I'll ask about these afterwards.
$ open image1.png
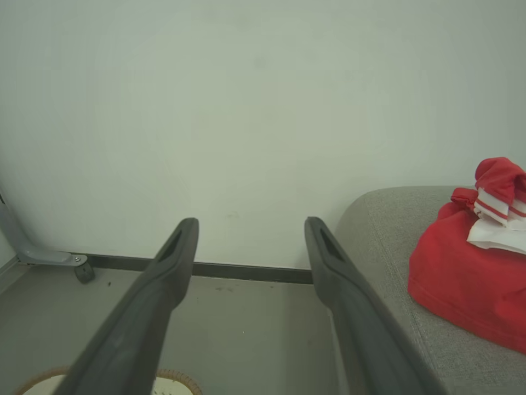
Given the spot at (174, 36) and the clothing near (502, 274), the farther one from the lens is the spot at (174, 36).
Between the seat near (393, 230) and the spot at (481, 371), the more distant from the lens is the seat near (393, 230).
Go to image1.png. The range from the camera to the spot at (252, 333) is 0.600 m.
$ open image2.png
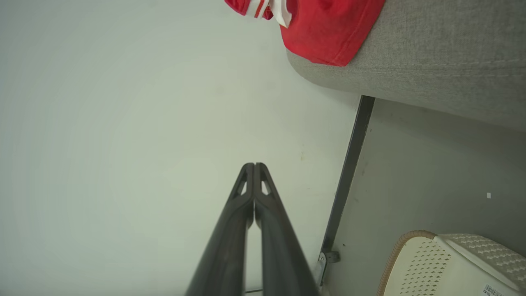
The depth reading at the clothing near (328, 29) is 0.180 m.
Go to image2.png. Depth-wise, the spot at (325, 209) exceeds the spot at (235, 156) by 0.169 m.
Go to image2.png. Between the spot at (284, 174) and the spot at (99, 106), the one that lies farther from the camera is the spot at (284, 174).
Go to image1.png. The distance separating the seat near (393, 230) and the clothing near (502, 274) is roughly 0.173 m.
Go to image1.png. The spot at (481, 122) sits 0.476 m from the camera.
